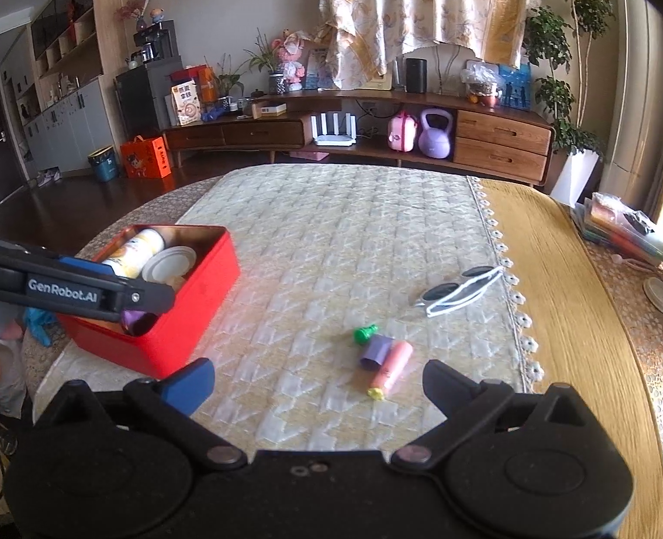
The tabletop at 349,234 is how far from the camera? 0.452m
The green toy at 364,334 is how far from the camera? 0.295m
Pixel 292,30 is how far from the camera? 1.593m
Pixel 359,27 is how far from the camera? 1.415m
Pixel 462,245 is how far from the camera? 0.422m
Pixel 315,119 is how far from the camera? 1.765m
